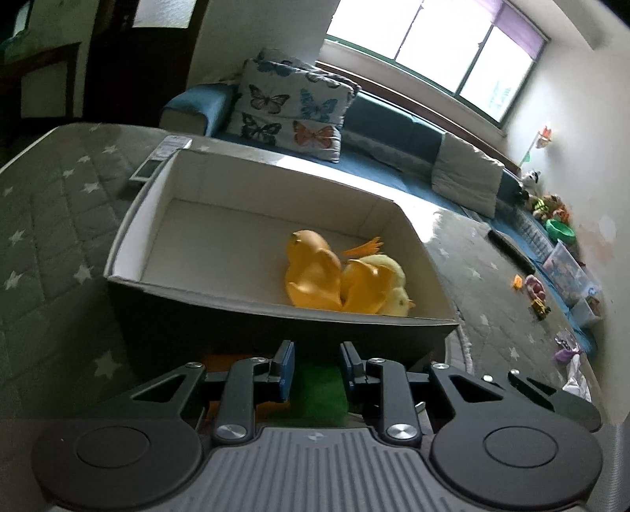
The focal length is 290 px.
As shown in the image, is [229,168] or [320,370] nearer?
[320,370]

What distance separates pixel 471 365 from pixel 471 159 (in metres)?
1.969

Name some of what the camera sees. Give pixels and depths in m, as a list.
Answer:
- green block (319, 388): 0.202 m

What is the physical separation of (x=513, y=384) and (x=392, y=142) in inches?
75.39

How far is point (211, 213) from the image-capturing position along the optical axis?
1.037 ft

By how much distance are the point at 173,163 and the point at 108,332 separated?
0.584 ft

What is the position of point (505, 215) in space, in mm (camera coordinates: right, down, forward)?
(1563, -508, 2031)

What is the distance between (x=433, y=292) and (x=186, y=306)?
22.9 cm

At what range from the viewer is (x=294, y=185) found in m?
0.327

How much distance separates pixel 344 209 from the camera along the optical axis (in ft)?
1.184

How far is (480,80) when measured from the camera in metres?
2.054

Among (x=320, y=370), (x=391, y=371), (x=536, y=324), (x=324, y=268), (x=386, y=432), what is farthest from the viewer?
(x=536, y=324)

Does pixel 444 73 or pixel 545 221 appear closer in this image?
pixel 545 221

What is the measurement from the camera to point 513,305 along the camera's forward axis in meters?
0.453

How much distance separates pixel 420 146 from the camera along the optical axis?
1794mm

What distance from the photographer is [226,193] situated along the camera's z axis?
31.8cm

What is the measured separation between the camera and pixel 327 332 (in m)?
0.201

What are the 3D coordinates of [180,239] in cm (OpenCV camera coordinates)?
(-13.8, -3.8, 27.5)
